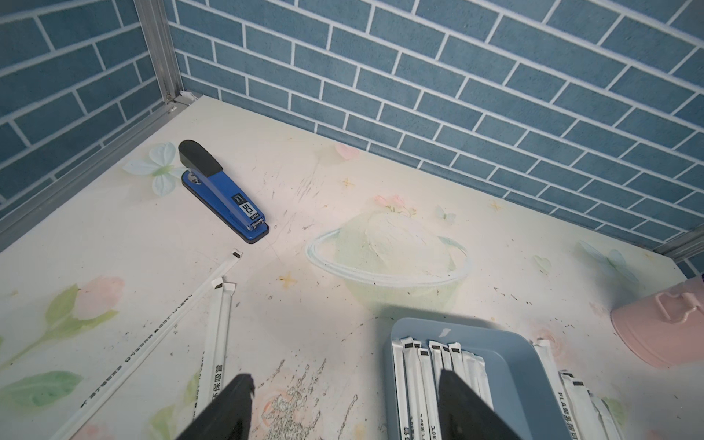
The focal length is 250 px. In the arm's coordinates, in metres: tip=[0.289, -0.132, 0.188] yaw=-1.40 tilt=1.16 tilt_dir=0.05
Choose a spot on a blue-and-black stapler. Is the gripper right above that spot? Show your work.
Blue-and-black stapler: at (206, 180)
Where the gripper would land: (291, 418)
Offset right in the picture ≈ -0.145 m
Offset up in the picture ≈ 0.233 m
Picture right, in the arm's axes = (cos(yaw), sin(yaw)) = (cos(-1.40), sin(-1.40)) = (0.170, -0.985)
Picture up, in the arm's axes = (-sin(yaw), cos(yaw)) = (0.985, 0.170)
Move = offset right * picture right + offset up * picture up = -0.145 * (0.170, -0.985) + 0.233 * (0.985, 0.170) = (0.205, 0.182) m
Goal = tip + move = (0.289, -0.132) + (0.205, 0.182) = (0.494, 0.050) m
Length of the move = sqrt(0.205^2 + 0.182^2) = 0.274 m
Lined up (within 0.02 m)? 0.274 >= 0.02, so no
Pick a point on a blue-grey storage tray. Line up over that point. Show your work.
Blue-grey storage tray: at (526, 407)
Where the gripper would land: (291, 418)
Offset right in the picture ≈ 0.264 m
Offset up in the picture ≈ 0.012 m
Picture right, in the arm's axes = (cos(yaw), sin(yaw)) = (cos(-1.40), sin(-1.40)) = (0.170, -0.985)
Picture up, in the arm's axes = (-sin(yaw), cos(yaw)) = (0.985, 0.170)
Move = offset right * picture right + offset up * picture up = 0.264 * (0.170, -0.985) + 0.012 * (0.985, 0.170) = (0.057, -0.258) m
Goal = tip + move = (0.289, -0.132) + (0.057, -0.258) = (0.346, -0.390) m
Length of the move = sqrt(0.057^2 + (-0.258)^2) = 0.264 m
Lined up before moving (within 0.02 m)? 0.264 >= 0.02, so no
